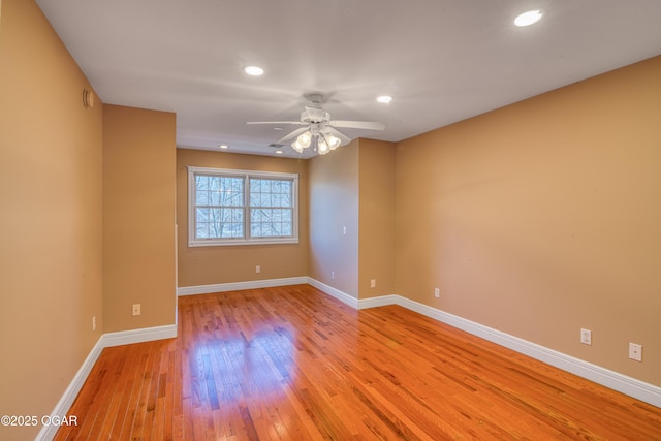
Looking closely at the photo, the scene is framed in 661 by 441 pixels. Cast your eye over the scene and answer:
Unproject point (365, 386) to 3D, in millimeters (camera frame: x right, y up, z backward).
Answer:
(285, -1368, -2494)

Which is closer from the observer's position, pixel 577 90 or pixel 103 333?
pixel 577 90

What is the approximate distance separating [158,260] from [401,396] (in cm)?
288

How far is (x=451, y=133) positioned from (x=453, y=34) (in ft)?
6.83

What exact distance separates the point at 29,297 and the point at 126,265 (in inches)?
67.9

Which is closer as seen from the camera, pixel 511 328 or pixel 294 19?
pixel 294 19

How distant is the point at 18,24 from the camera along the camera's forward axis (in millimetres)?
1556

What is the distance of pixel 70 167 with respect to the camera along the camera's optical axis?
2309mm

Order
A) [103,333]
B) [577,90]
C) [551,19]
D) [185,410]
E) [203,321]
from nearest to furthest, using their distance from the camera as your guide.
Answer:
[551,19] < [185,410] < [577,90] < [103,333] < [203,321]

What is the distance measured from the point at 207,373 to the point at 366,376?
4.64 feet

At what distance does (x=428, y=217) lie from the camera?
14.1 feet

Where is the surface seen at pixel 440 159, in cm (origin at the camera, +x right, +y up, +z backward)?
(148, 82, -409)

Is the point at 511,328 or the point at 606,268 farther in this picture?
the point at 511,328

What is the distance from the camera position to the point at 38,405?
176cm

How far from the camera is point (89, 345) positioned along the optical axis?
2.75m

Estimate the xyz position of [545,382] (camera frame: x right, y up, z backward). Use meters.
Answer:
(1.82, -1.37, -2.56)

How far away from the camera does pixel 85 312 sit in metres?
2.65

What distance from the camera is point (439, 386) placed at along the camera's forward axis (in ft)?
8.18

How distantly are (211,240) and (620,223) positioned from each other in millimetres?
5511

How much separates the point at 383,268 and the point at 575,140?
289cm

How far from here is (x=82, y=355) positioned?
254cm

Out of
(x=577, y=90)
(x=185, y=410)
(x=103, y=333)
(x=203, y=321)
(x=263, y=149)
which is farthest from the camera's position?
(x=263, y=149)

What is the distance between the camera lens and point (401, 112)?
11.3 ft
